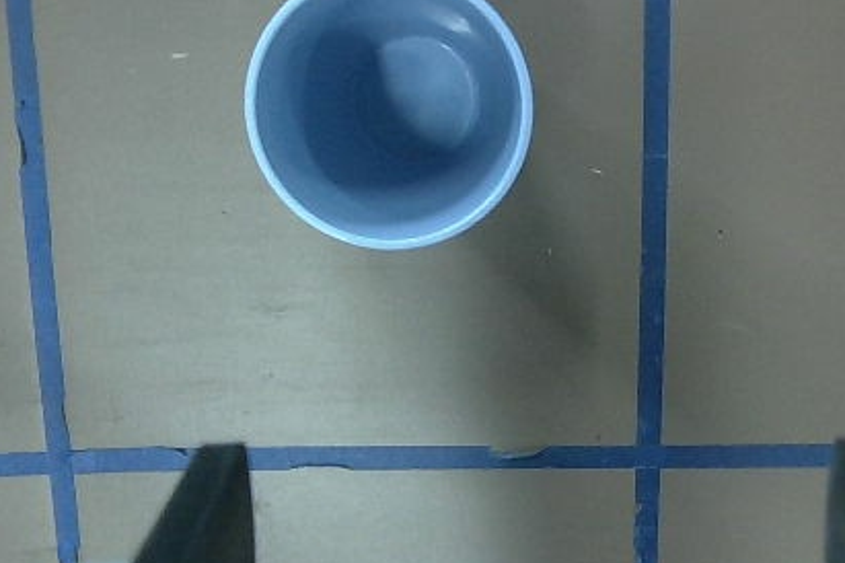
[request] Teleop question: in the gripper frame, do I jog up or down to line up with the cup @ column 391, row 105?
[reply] up
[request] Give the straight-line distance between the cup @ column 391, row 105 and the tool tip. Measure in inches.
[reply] ~8.8 in
